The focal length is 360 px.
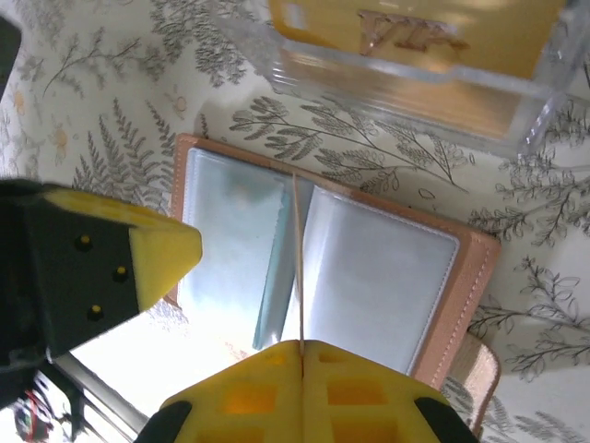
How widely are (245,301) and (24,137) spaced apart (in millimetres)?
241

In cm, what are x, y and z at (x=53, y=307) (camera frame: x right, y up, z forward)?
(-8.7, -3.1, 12.7)

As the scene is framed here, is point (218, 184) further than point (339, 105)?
Yes

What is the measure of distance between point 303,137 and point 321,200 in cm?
3.0

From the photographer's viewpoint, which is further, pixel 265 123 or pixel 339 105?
pixel 265 123

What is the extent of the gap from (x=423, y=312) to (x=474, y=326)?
21mm

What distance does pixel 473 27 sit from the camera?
3.61 inches

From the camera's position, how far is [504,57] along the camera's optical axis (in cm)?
9.3

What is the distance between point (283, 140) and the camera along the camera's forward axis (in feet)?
0.54

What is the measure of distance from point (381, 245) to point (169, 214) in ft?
0.43

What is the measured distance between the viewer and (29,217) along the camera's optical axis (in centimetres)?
11.7

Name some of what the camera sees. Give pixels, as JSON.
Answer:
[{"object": "clear box", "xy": [406, 93]}]

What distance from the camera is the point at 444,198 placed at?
13.5 cm

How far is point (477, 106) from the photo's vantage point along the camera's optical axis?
10.9 centimetres

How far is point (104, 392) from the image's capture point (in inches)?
12.18

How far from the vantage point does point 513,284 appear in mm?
129

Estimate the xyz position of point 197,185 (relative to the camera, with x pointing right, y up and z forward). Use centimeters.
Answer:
(-5.0, 1.8, 18.2)

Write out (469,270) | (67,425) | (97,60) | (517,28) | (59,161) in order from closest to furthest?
(517,28) → (469,270) → (97,60) → (59,161) → (67,425)
